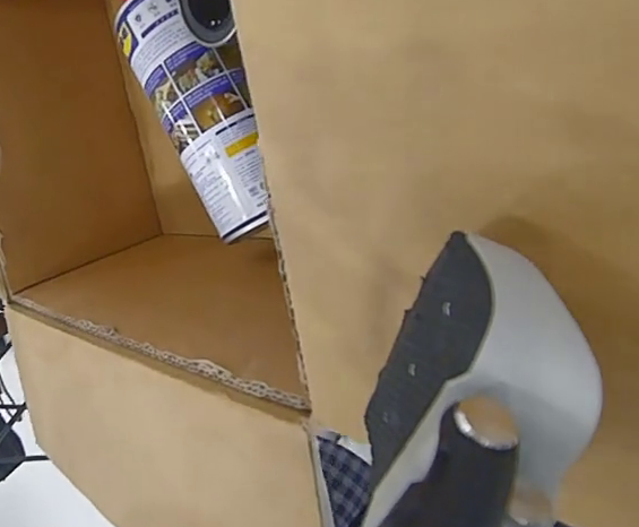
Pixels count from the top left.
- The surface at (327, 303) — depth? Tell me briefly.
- The surface at (327, 303) lies at roughly 6.7 in from the camera.
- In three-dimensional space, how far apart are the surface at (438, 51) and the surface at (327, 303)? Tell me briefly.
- The straight-line distance between the surface at (438, 51) and the surface at (327, 303) is 3.0 in.
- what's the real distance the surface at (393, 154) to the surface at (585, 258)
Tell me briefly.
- The straight-line distance between the surface at (393, 154) and the surface at (585, 258) is 1.9 in.
